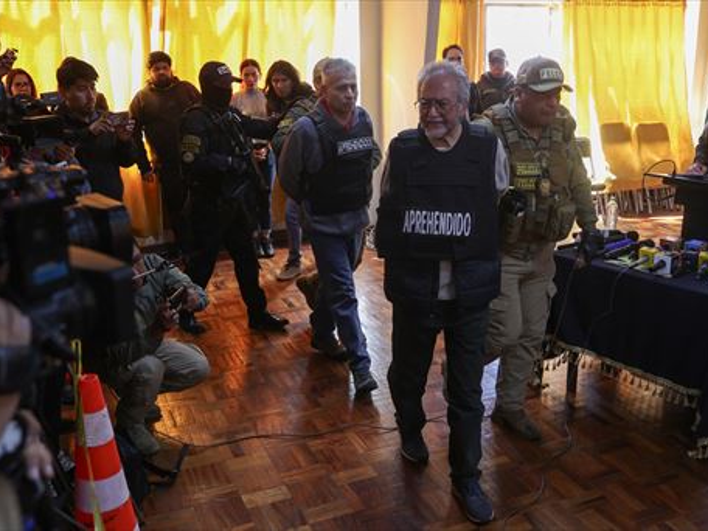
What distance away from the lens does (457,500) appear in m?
2.33

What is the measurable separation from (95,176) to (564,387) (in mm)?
2468

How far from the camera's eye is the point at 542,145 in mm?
2526

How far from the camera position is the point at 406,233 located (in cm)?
215

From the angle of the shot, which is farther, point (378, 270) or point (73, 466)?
point (378, 270)

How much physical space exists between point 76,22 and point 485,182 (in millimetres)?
3863

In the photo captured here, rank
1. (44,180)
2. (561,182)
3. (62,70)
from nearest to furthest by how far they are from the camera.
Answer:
1. (44,180)
2. (561,182)
3. (62,70)

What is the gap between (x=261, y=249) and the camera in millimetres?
5447

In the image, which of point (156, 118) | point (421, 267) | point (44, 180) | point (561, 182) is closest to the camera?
point (44, 180)

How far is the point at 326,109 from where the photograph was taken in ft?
9.69

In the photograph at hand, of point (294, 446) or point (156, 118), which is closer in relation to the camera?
point (294, 446)

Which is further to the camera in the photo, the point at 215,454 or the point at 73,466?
the point at 215,454

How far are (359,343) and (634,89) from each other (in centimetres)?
542

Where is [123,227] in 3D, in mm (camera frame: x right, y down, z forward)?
(-359, -59, 1097)

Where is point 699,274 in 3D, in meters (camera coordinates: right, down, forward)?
(1.31, 0.03, 2.63)

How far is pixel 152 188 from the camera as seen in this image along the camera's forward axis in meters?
5.23

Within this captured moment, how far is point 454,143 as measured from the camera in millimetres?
2123

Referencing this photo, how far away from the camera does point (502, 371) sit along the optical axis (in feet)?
9.05

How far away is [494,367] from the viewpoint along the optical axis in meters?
3.40

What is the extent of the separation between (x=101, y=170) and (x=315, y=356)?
1420 mm

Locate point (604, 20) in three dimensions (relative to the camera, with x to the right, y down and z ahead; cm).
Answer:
(250, -244, 691)

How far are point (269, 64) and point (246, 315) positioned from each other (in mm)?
2278

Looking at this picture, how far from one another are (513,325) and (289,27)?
12.2ft
